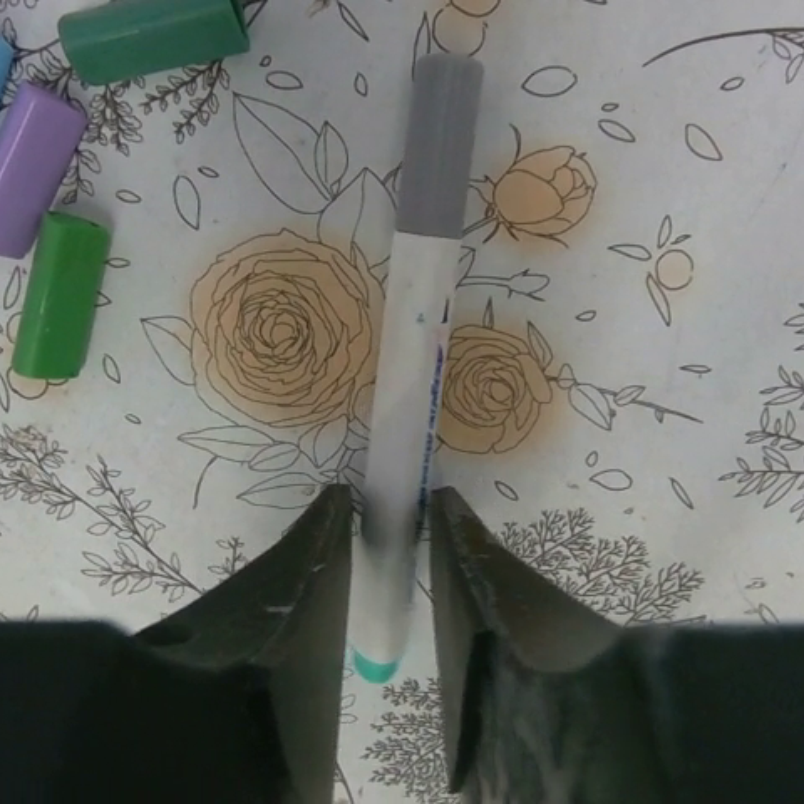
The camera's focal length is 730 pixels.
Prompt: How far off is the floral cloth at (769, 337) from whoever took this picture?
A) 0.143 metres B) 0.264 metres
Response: A)

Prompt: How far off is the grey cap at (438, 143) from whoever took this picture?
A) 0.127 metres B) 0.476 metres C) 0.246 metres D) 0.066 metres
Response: A)

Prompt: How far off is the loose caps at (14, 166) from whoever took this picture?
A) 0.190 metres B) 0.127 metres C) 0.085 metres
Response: B)

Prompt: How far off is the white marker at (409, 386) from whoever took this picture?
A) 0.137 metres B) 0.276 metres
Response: A)

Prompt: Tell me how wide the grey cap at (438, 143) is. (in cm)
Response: 1.2 centimetres

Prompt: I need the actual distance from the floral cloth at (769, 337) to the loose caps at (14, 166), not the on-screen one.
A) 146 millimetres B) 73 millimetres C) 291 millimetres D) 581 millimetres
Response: A)

